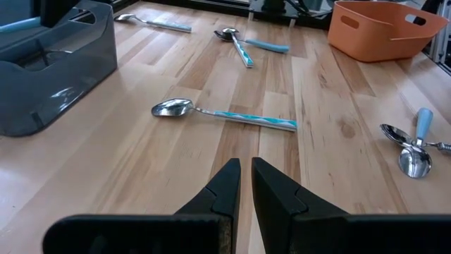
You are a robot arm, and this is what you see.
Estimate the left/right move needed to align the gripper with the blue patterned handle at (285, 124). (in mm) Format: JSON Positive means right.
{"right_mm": 59}
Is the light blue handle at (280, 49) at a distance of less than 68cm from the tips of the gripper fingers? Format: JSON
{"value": true}
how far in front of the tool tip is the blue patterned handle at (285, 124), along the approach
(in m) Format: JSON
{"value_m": 0.16}
